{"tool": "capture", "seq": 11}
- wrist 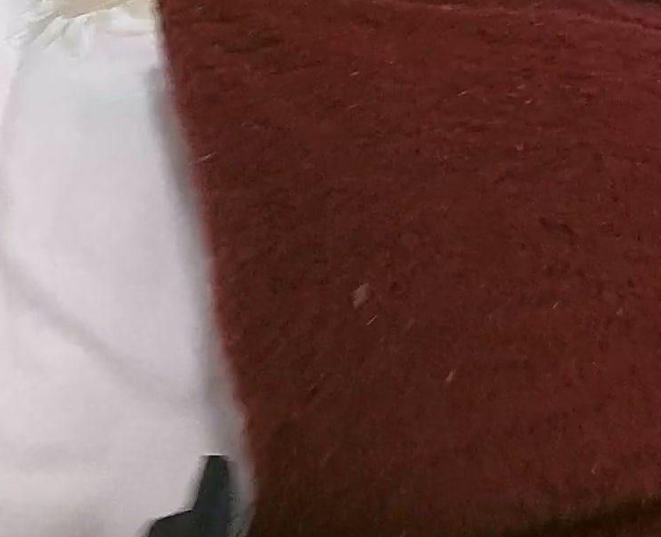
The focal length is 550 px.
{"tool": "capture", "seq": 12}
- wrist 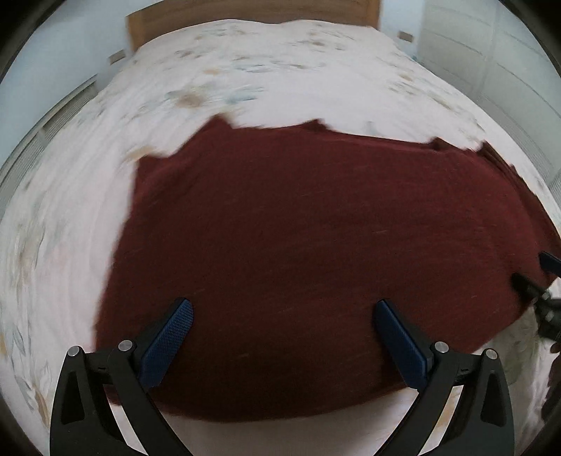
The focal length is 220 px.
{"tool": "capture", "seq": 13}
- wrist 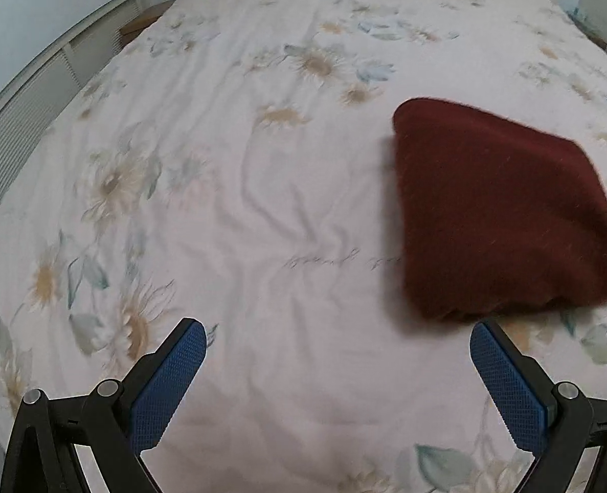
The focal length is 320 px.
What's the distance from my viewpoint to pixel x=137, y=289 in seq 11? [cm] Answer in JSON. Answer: {"value_cm": 14.1}
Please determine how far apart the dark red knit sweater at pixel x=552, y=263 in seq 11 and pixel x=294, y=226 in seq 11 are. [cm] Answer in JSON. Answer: {"value_cm": 6.3}
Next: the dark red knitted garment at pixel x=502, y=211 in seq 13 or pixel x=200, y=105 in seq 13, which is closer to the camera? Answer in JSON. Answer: {"value": "dark red knitted garment at pixel x=502, y=211 in seq 13"}
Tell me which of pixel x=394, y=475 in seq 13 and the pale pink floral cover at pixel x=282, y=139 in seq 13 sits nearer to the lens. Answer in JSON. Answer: {"value": "pixel x=394, y=475 in seq 13"}
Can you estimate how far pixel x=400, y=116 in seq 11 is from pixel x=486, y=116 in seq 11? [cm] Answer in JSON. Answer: {"value_cm": 2.5}
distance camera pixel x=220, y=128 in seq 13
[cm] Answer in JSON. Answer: {"value_cm": 40.3}
